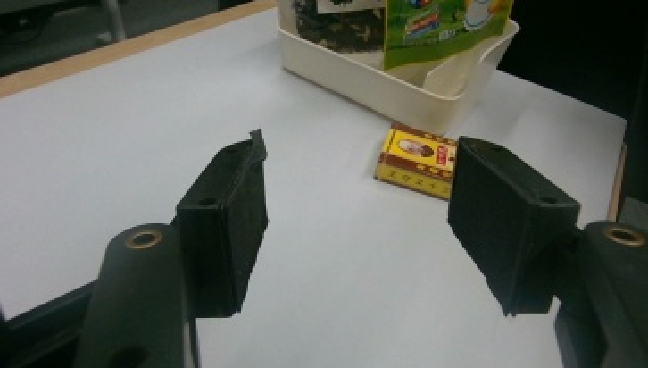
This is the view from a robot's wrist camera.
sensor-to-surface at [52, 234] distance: 262 millimetres
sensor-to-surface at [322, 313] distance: 241 millimetres
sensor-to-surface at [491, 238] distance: 91 millimetres
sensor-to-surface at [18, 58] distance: 1620 millimetres
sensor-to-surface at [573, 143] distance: 418 millimetres
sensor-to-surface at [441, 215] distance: 316 millimetres
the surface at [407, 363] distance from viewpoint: 223 millimetres
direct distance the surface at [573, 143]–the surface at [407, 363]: 335 millimetres
